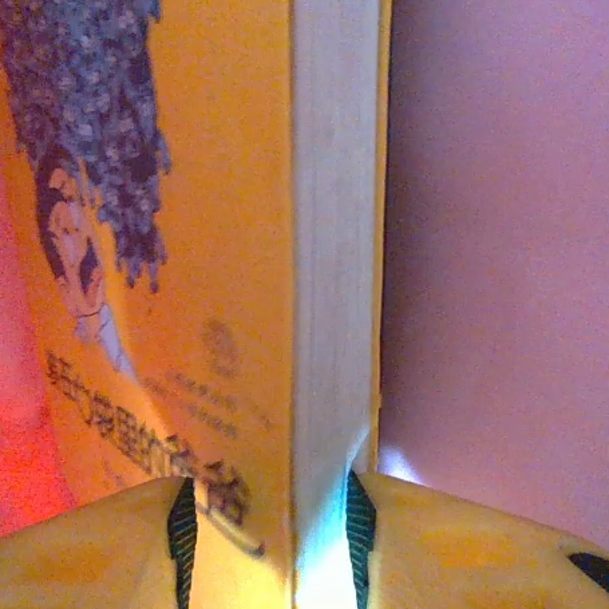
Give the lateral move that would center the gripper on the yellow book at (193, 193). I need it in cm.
Left 1.3 centimetres.
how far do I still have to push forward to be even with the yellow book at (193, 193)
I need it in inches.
0.7 inches.
